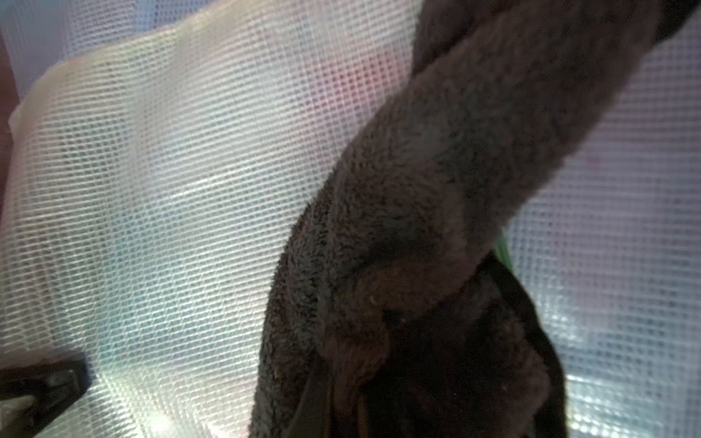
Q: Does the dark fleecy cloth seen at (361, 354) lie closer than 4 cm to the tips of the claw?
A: yep
